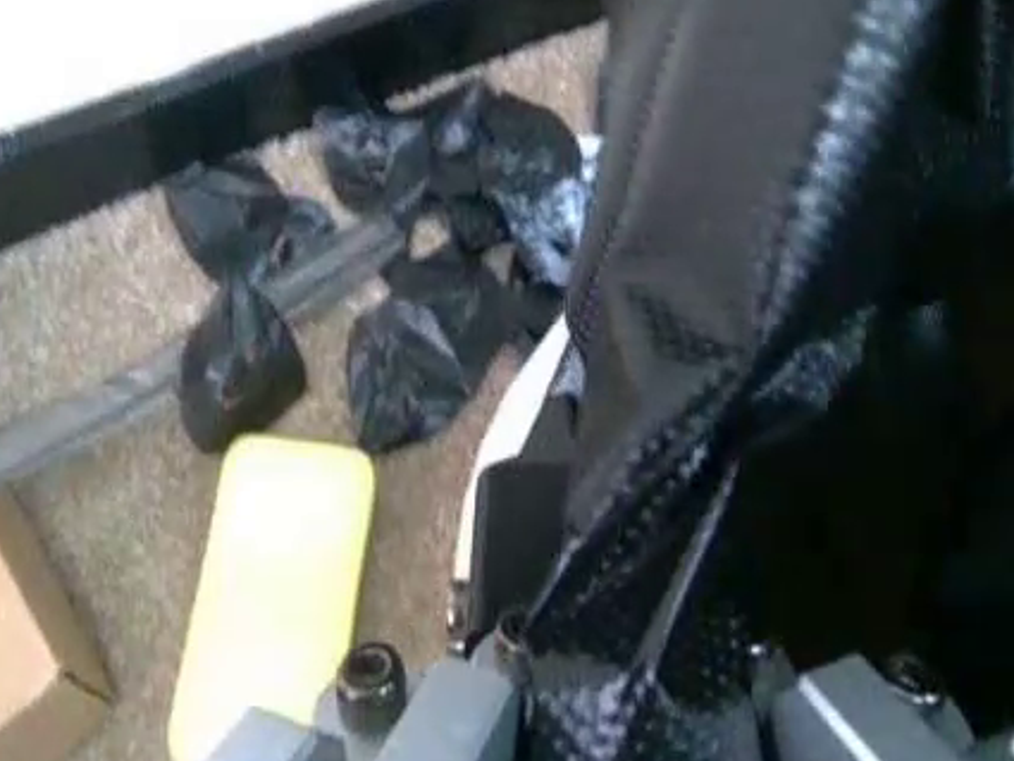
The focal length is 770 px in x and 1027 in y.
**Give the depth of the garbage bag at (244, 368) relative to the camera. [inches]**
Approx. 14.1 inches

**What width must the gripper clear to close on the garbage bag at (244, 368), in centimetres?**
Approx. 5.4 centimetres

